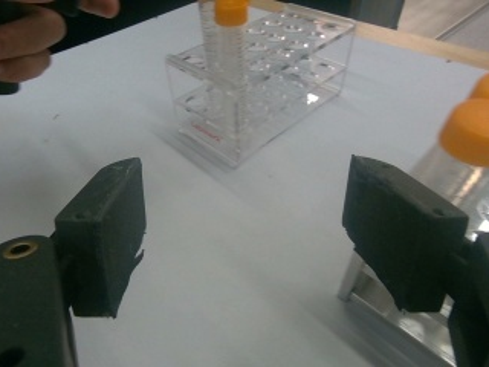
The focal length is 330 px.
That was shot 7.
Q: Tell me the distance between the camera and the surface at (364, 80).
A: I'd say 36.9 cm.
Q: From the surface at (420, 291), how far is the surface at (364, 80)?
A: I'd say 33.2 cm.
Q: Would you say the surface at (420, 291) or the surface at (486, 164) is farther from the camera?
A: The surface at (486, 164) sits farther back.
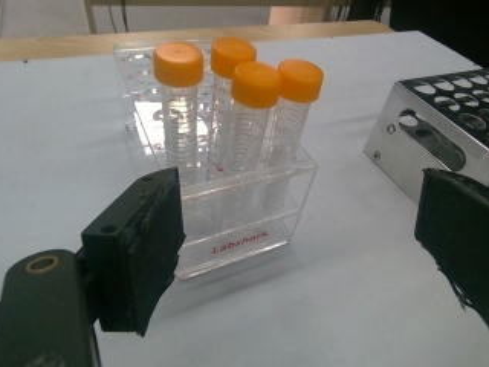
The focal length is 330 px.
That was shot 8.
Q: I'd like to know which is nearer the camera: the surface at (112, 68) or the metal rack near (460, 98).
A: Pretty sure it's the metal rack near (460, 98).
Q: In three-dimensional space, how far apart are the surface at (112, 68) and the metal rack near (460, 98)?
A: I get 33.4 cm.
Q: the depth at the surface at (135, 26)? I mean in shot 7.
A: Estimated at 49.3 cm.
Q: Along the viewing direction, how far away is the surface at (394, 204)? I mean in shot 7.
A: Roughly 8.4 cm from the viewpoint.
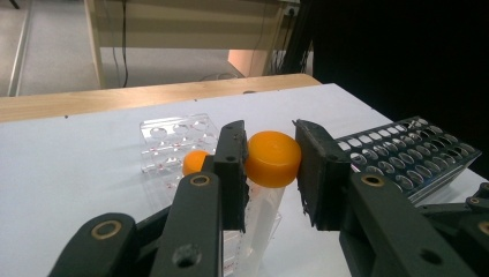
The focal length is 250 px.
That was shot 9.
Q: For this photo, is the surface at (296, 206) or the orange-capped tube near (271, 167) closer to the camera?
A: Going with the orange-capped tube near (271, 167).
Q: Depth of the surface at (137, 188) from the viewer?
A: I'd estimate 28.5 cm.
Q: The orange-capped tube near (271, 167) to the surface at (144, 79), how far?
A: ~193.4 cm
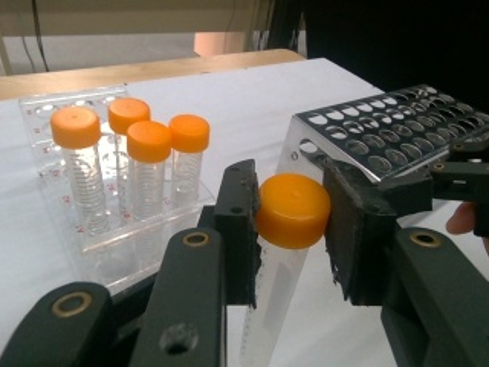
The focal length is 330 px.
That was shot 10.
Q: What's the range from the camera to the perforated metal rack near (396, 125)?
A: Looks like 31.4 cm.
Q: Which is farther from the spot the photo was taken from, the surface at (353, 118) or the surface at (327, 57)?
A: I think the surface at (327, 57).
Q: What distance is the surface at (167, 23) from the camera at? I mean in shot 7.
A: 50.1 cm, roughly.
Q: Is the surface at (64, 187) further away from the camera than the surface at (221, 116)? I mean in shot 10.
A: Nope.
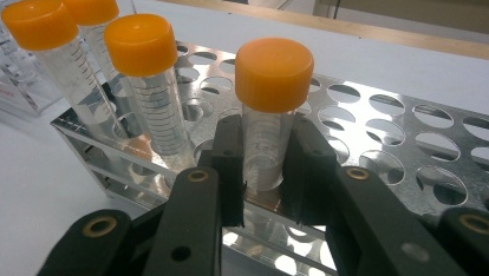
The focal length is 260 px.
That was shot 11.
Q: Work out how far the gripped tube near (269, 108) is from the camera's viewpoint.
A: Around 6.5 cm.
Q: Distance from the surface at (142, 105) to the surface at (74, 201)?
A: Just about 13.2 cm.
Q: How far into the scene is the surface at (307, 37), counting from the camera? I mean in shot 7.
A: It's about 28.7 cm away.
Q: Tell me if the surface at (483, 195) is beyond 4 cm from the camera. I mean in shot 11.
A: Yep.
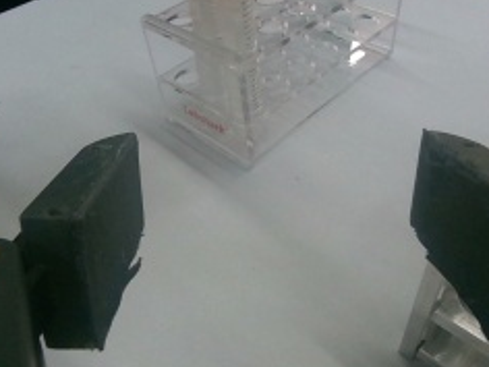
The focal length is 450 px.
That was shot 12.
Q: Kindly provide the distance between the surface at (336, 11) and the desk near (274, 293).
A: ~15.8 cm
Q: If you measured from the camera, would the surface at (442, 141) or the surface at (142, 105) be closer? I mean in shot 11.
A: The surface at (142, 105).
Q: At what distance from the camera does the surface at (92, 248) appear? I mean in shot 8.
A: The surface at (92, 248) sits about 6.6 cm away.
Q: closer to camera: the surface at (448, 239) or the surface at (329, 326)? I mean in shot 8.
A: the surface at (448, 239)
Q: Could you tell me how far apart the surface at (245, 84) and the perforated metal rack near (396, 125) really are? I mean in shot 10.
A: About 24.9 cm.
